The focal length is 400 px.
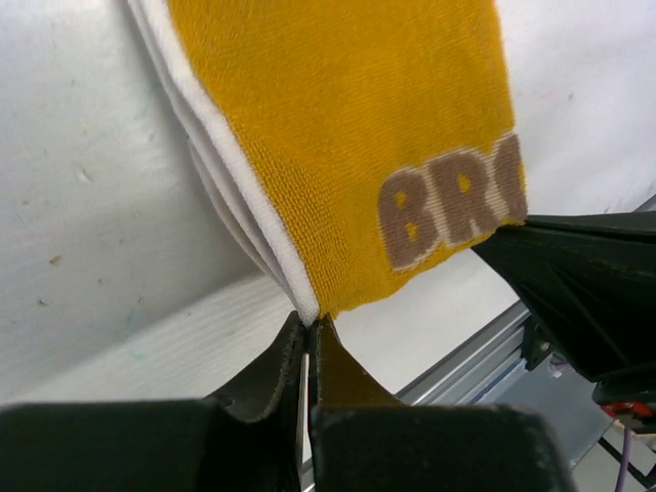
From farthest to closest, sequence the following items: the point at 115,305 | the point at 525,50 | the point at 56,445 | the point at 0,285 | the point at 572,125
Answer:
the point at 572,125, the point at 525,50, the point at 115,305, the point at 0,285, the point at 56,445

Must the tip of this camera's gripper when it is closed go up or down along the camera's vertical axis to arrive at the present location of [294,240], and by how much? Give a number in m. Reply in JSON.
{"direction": "up", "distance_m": 0.027}

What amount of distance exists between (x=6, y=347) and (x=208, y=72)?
4.31 inches

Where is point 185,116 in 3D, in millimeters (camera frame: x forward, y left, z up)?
(122, 46, 41)

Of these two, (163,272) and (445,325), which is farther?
(445,325)

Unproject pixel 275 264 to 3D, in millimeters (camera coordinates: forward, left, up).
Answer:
(126, 19, -5)

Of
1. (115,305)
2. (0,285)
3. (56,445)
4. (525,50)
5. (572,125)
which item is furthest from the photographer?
(572,125)

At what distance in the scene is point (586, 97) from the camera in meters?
0.280

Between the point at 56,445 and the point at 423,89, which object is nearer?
the point at 56,445

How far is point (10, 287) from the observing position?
0.122m

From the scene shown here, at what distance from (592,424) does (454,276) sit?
63.6 centimetres

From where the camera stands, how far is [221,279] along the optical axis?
165 mm

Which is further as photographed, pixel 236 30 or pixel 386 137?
pixel 386 137

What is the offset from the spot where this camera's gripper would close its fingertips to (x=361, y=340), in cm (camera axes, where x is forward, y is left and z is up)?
(8.8, -2.4, -3.0)

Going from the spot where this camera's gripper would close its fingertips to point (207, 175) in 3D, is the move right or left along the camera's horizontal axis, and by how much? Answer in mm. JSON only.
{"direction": "left", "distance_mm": 34}

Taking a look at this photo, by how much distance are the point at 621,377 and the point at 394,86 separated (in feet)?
0.470

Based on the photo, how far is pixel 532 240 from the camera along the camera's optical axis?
0.162 meters

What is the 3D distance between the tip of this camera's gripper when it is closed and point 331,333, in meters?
0.032

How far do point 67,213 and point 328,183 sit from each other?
0.271ft

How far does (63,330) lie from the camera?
13.6 cm

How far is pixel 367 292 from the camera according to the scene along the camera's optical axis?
0.146 meters

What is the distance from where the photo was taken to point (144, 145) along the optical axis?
5.07 inches

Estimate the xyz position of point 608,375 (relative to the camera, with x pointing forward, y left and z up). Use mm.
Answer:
(159, -110, -51)

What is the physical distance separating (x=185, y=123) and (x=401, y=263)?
91 millimetres

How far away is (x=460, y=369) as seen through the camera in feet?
1.063

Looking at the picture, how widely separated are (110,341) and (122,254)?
3.5cm

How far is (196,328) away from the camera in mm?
167
